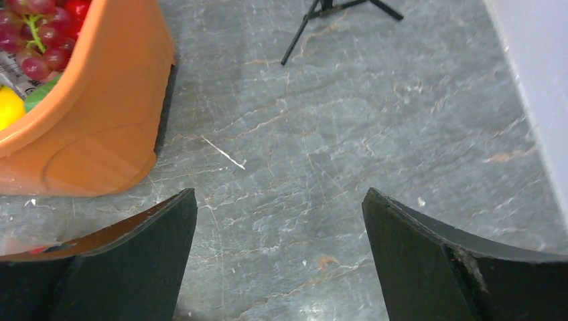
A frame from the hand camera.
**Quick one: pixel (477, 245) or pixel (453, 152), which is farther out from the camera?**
Looks like pixel (453, 152).

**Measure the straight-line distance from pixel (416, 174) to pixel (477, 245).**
Around 27.1 cm.

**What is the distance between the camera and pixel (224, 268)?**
About 29.6 cm.

